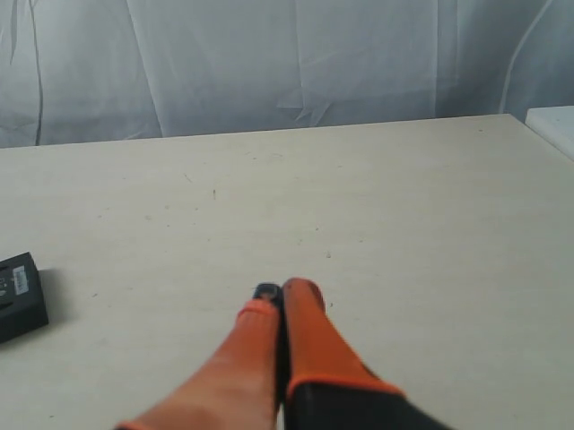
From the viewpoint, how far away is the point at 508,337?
334mm

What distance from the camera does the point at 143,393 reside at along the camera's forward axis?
0.312m

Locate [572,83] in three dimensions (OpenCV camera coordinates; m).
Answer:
(0.474, -0.187, 0.735)

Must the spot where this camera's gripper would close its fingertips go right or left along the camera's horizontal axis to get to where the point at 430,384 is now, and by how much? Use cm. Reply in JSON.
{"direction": "right", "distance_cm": 10.0}

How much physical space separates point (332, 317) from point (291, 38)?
485 mm

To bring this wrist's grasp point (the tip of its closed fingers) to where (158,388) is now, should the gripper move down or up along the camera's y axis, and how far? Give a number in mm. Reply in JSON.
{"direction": "down", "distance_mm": 104}

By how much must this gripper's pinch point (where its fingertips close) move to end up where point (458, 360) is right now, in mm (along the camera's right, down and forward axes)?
(125, 86, 199)

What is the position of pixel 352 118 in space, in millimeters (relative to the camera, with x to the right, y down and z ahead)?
(116, -136, 768)

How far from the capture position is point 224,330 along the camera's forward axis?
1.170ft

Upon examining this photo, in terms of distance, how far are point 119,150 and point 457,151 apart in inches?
19.10

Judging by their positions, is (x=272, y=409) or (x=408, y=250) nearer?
(x=272, y=409)

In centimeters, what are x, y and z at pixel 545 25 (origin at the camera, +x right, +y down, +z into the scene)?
(40.1, -26.4, 68.6)

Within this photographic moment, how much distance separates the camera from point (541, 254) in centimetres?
40.9

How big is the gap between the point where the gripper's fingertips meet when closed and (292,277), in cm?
28.7

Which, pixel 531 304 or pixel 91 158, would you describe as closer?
pixel 531 304

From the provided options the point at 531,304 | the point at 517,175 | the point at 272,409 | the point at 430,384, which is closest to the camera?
the point at 272,409

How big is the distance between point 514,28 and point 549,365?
1.837 feet

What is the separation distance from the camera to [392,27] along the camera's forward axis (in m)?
0.687

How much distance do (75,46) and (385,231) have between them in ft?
1.897

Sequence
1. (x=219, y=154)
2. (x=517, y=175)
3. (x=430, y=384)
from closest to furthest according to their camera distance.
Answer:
(x=430, y=384) < (x=517, y=175) < (x=219, y=154)

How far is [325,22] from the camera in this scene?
684 mm

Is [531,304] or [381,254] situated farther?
[381,254]

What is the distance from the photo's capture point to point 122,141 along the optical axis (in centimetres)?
69.4

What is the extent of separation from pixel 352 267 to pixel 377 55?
1.400 feet

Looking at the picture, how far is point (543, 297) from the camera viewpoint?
365 millimetres

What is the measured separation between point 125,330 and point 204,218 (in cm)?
16.3

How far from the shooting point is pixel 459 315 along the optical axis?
1.161 ft
